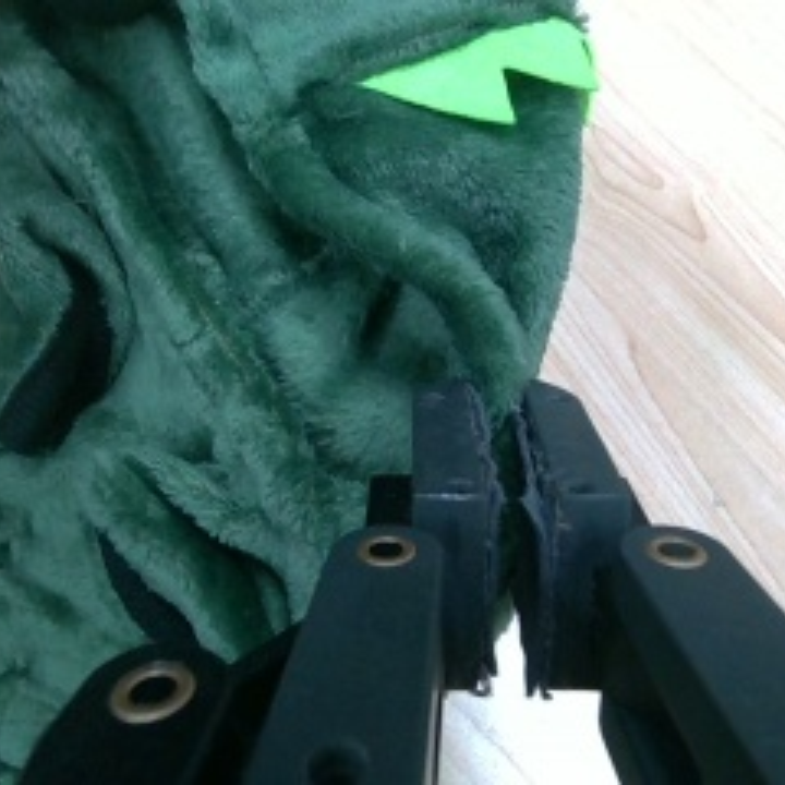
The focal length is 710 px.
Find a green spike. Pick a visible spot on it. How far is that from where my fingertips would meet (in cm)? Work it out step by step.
Where the fingertips would meet: pixel (486, 433), depth ≈ 11.2 cm
Green spike: pixel (453, 83), depth ≈ 9.5 cm
Forward = object depth − fingertip depth = 9.5 − 11.2 = -1.7 cm
Right of the fingertips ≈ -0.6 cm
Down from the fingertips ≈ -4.8 cm
Distance = √(forward² + right² + down²) = √((-1.7)² + (-0.6)² + (-4.8)²) = 5.1 cm
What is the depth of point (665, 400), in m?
0.23
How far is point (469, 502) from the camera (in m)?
0.08
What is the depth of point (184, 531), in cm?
11.6
